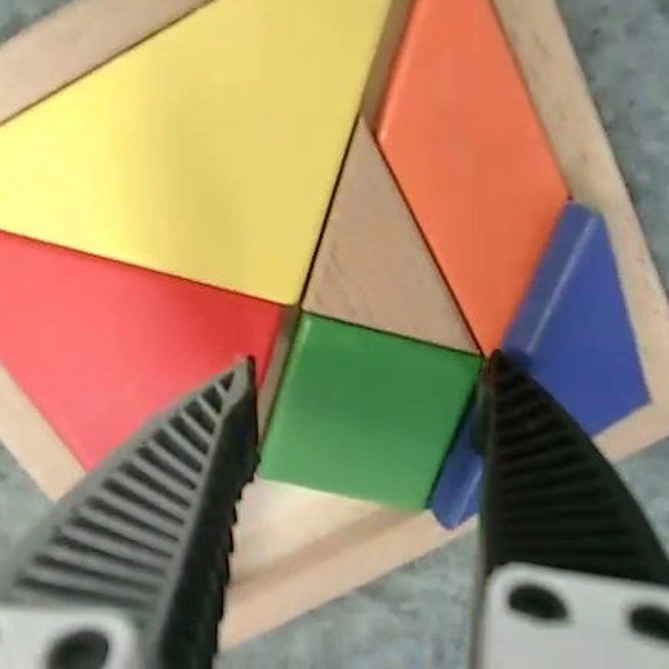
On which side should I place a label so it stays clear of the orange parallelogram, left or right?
left
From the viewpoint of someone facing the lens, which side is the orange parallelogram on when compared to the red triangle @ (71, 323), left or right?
left
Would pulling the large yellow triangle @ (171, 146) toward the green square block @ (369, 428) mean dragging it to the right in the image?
yes
